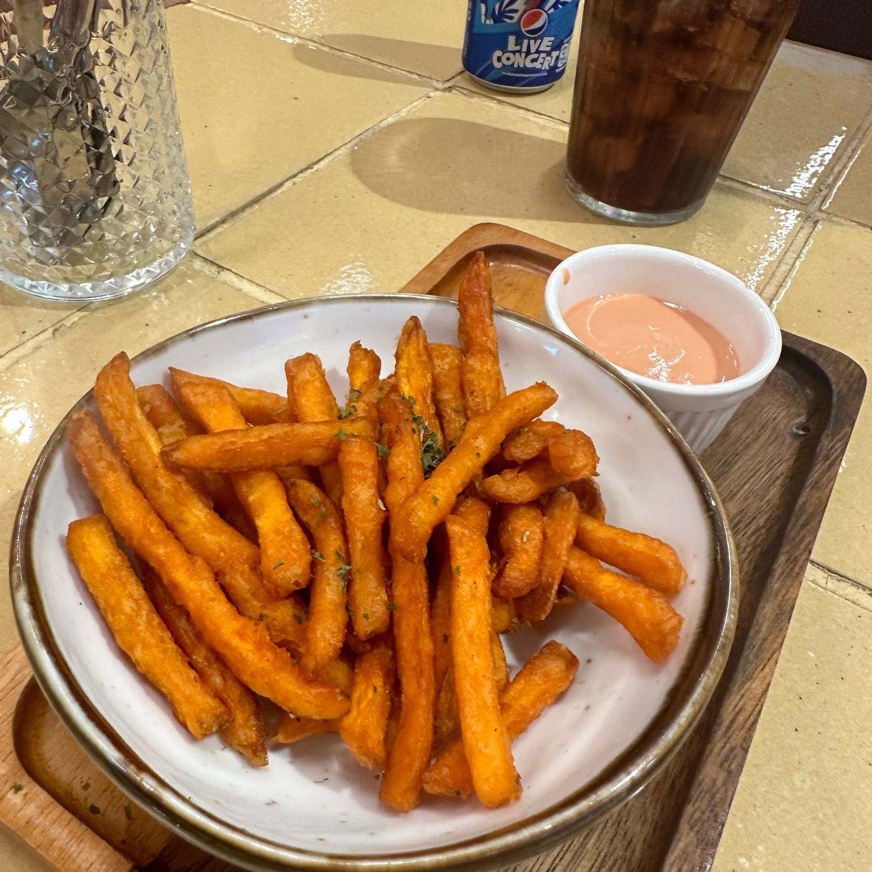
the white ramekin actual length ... 7.0 cm.
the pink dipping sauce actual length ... 5.7 cm.
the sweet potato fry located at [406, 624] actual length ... 9.6 cm.
